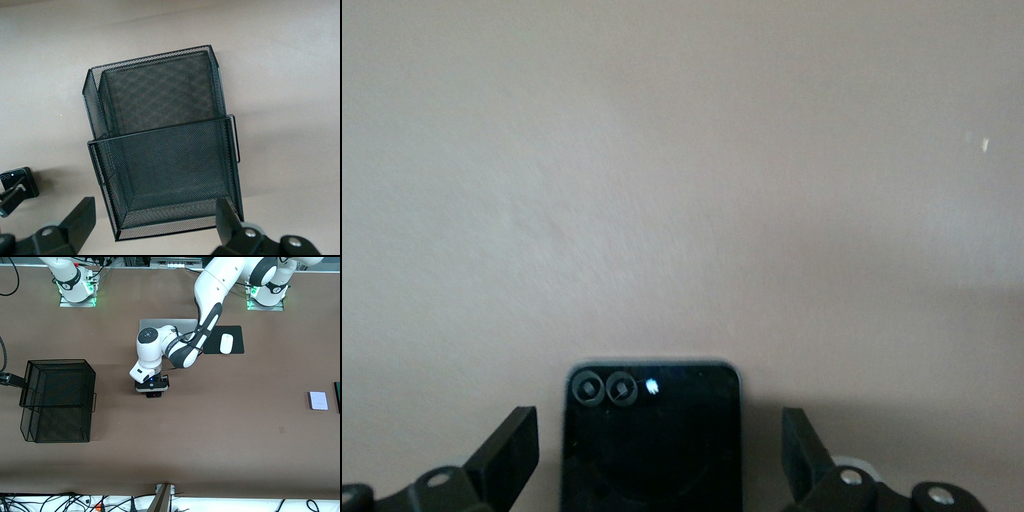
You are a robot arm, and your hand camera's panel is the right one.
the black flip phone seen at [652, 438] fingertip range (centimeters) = 1.2
